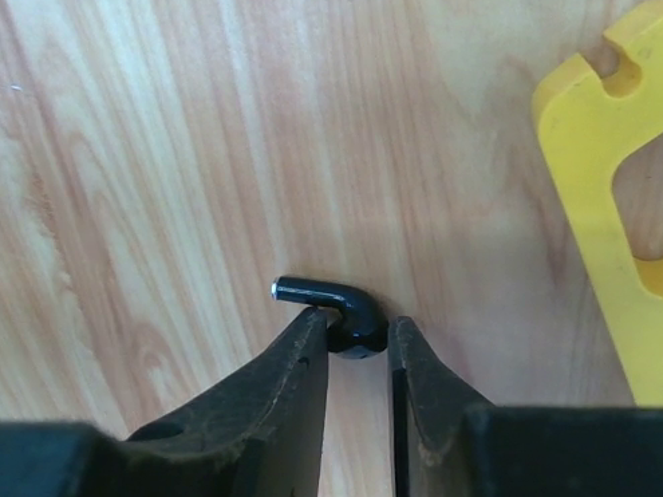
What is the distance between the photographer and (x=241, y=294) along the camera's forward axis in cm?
15.5

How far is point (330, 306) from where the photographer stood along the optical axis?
14.8 cm

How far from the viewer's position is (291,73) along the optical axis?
0.407ft

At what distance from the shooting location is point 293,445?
0.357 feet

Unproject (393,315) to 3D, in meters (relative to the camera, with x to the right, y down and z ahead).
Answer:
(0.016, 0.017, 0.149)

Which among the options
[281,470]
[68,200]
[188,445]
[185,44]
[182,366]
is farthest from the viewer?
[182,366]

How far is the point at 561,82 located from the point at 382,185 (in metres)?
0.045

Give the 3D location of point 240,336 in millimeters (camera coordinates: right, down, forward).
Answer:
(-25, 25, 162)

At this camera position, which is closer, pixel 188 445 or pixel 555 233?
pixel 188 445

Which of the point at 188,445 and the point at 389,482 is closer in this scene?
the point at 188,445

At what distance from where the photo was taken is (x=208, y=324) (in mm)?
162

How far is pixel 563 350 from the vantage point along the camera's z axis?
14.5 centimetres

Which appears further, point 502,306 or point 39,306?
point 39,306

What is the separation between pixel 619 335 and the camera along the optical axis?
12.1cm

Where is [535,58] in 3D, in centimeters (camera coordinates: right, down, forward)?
(4.1, -3.8, 11.3)

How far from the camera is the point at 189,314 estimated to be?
16.2cm

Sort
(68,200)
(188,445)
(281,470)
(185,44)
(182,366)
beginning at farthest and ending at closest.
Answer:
1. (182,366)
2. (68,200)
3. (185,44)
4. (281,470)
5. (188,445)

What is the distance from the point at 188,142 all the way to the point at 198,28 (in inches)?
1.02

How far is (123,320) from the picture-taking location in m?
0.167

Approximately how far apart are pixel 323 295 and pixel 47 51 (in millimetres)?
83

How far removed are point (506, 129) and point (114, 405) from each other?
14.4cm

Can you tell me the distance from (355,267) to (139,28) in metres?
0.072
